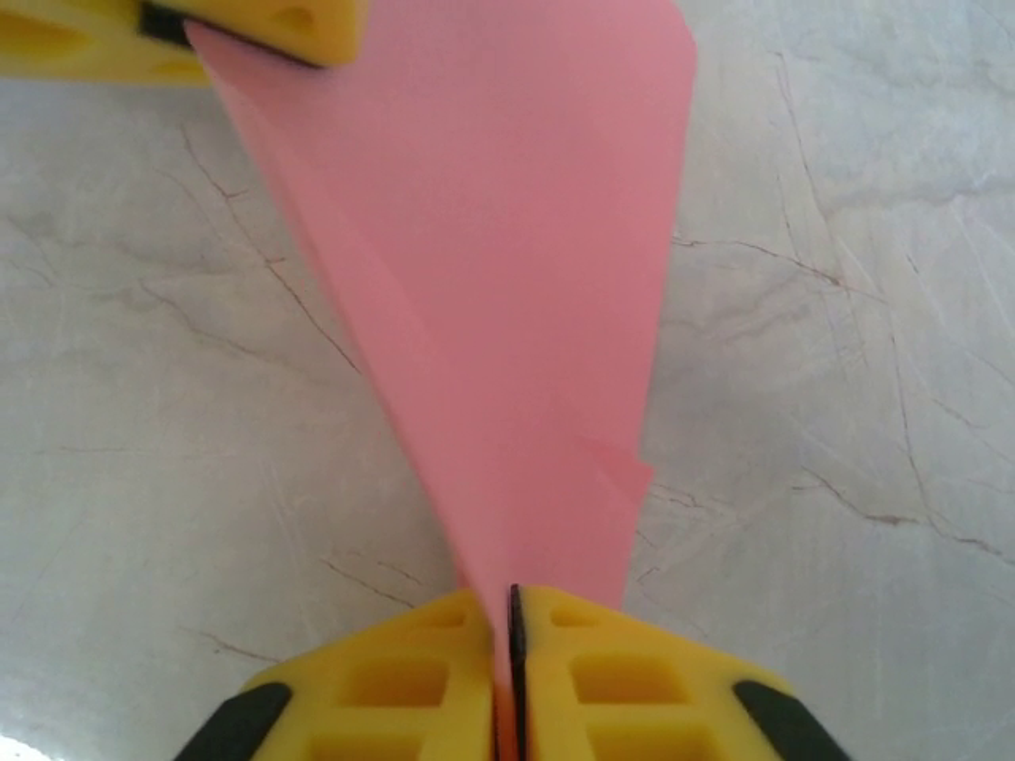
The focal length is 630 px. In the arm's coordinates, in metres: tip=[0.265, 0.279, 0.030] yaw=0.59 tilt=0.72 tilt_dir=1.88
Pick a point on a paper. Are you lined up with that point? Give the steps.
Paper: pixel (473, 178)
Where the gripper would land if it went straight down: (483, 603)
Gap right in the image: about -0.003 m
Gap up in the image: about 0.082 m
Image right, in the arm's axes = (cos(yaw), sin(yaw)) = (cos(0.59), sin(0.59)) = (0.831, 0.556)
Image up, in the arm's axes = (-sin(yaw), cos(yaw)) = (-0.556, 0.831)
Move = gap right * image right + gap up * image up = -0.003 * (0.831, 0.556) + 0.082 * (-0.556, 0.831) = (-0.048, 0.066) m
Target = tip + move = (0.265, 0.279) + (-0.048, 0.066) = (0.217, 0.345) m
Length of the move = sqrt((-0.048)^2 + 0.066^2) = 0.082 m
Lined up (within 0.02 m)? 0.082 >= 0.02, so no
